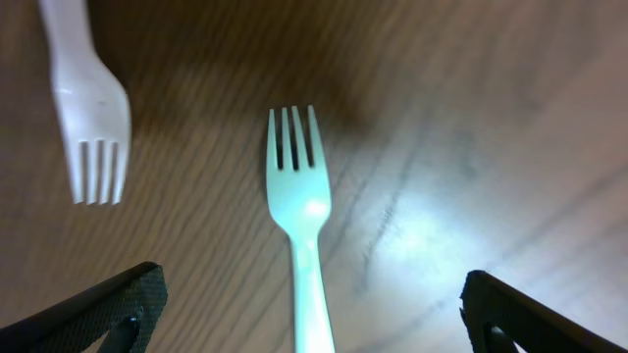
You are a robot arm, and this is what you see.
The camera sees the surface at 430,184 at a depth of 139 millimetres.
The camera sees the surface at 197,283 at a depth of 155 millimetres.
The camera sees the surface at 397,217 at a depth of 144 millimetres.
